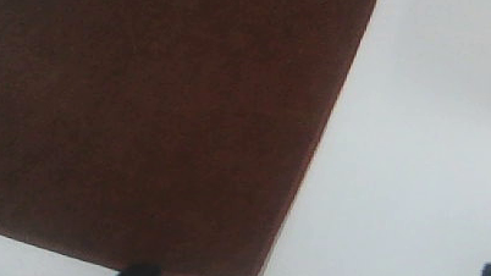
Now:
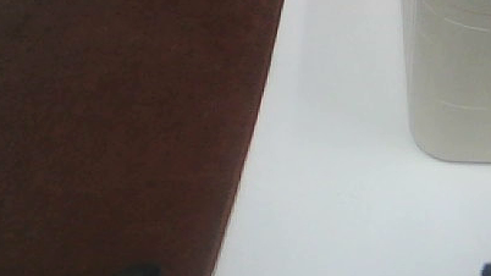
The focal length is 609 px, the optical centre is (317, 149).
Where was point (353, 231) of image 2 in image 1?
[435, 197]
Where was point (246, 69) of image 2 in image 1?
[348, 7]
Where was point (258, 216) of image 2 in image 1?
[339, 165]
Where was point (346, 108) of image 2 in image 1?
[448, 65]
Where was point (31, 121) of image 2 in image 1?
[131, 31]
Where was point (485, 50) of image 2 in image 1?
out of view
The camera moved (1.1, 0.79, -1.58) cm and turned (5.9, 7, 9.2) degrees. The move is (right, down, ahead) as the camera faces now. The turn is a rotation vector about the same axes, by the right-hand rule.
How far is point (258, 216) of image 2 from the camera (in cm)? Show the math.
In image 1: (339, 165)
Lens distortion: small
With the camera's turn undone = (339, 165) rotated by (-5.9, -7, -9.2) degrees = (272, 230)
Shift in x = 272 − 258 = 14 px
Pixels from centre = 272 − 317 = -45 px
Depth = (focal length × move right − pixels from centre × move ahead) ÷ shift = (609 × 1.1 − (-45) × (-1.58)) ÷ 14 = (669.9 − 71.1) ÷ 14 = 598.8 ÷ 14 = 42.8 cm
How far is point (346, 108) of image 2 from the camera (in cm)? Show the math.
In image 1: (448, 65)
Lens distortion: small
With the camera's turn undone = (448, 65) rotated by (-5.9, -7, -9.2) degrees = (361, 116)
Shift in x = 361 − 346 = 15 px
Pixels from centre = 361 − 317 = 44 px
Depth = (focal length × move right − pixels from centre × move ahead) ÷ shift = (609 × 1.1 − 44 × (-1.58)) ÷ 15 = (669.9 − (-69.52)) ÷ 15 = 739.42 ÷ 15 = 49.3 cm
